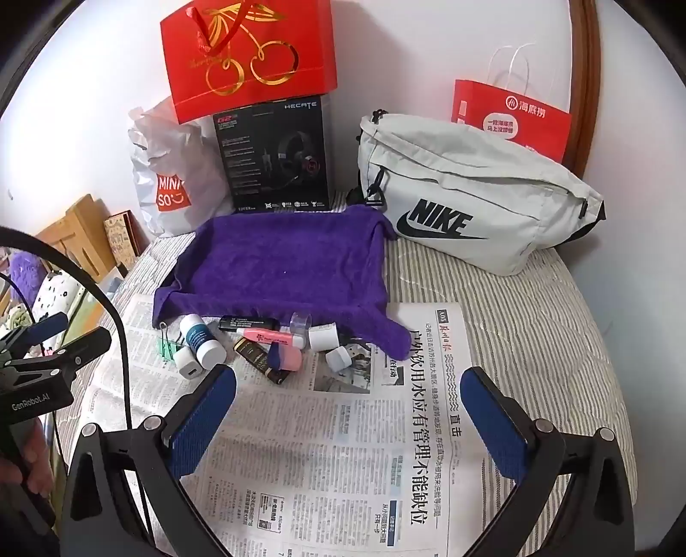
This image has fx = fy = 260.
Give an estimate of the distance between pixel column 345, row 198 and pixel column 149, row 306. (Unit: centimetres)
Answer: 44.8 centimetres
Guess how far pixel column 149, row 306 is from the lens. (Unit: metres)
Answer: 0.354 metres
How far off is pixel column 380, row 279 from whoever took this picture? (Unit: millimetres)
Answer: 328 millimetres
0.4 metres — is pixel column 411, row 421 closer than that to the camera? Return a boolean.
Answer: true
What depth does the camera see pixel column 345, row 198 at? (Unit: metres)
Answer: 0.553 metres
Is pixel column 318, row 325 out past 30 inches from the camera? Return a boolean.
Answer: false
